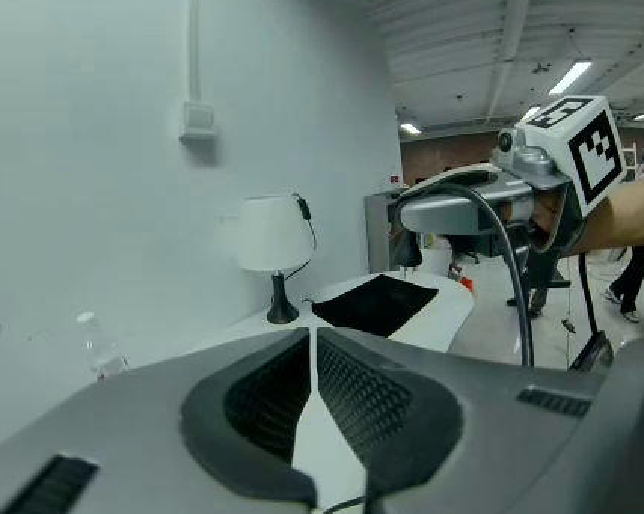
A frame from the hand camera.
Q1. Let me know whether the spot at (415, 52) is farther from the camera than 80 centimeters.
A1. Yes

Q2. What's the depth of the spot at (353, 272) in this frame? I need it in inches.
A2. 50.0 inches

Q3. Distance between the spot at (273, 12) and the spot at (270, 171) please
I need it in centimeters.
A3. 67.1 centimeters

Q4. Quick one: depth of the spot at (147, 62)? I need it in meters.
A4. 0.324 meters

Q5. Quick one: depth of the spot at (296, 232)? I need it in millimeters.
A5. 558 millimeters

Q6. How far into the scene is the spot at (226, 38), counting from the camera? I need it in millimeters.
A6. 463 millimeters

